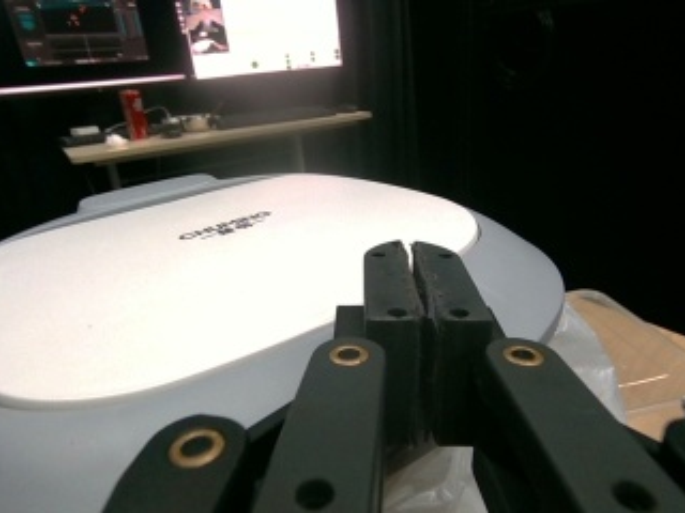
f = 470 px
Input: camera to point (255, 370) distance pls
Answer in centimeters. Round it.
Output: approximately 11 cm
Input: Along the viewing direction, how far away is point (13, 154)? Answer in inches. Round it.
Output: approximately 66 in
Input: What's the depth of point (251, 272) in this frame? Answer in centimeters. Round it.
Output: approximately 15 cm
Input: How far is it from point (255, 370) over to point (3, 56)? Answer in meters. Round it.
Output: approximately 1.78 m
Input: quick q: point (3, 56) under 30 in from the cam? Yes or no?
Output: no
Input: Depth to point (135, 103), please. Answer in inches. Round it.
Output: approximately 55 in
